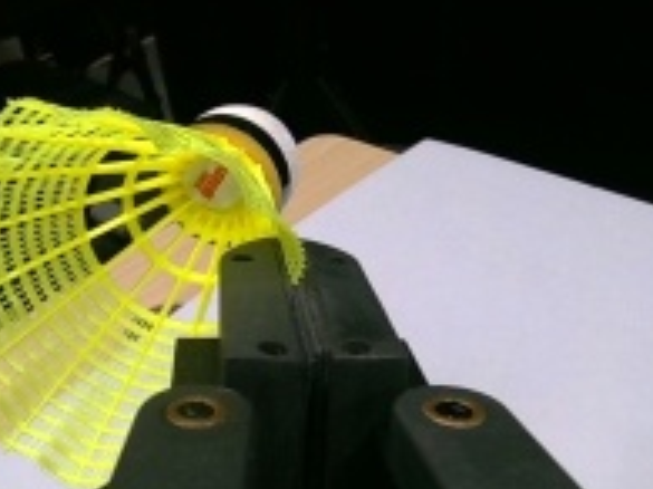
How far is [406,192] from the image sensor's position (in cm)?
49.7

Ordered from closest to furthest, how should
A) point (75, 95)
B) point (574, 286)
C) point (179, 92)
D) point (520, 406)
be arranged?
point (520, 406)
point (574, 286)
point (75, 95)
point (179, 92)

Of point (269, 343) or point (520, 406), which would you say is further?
point (520, 406)

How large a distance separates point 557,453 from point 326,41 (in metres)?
1.23

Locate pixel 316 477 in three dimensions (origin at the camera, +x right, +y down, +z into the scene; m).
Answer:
(-0.001, 0.028, 0.086)

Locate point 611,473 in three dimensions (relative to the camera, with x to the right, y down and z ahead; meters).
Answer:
(0.119, 0.097, 0.316)

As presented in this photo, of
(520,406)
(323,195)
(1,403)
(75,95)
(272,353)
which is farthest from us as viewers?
(75,95)

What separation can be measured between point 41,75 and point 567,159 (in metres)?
0.90

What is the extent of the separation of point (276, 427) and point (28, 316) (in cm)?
8.4

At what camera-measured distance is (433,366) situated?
36.8cm

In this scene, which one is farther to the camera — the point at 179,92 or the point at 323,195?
the point at 179,92

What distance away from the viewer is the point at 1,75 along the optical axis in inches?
50.12

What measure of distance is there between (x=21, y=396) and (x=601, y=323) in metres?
0.32

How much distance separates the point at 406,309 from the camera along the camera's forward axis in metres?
0.40

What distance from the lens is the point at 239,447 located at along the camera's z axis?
6.7cm

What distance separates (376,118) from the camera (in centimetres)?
146.5

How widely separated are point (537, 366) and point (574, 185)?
0.17 meters

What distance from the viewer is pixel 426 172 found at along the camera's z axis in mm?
517

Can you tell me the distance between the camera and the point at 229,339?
0.284 feet

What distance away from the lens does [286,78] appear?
4.768ft

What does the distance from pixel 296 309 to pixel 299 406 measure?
1.9 centimetres

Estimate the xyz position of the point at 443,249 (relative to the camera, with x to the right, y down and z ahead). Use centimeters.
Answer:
(6.8, 0.4, 44.7)

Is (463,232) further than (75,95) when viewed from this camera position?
No
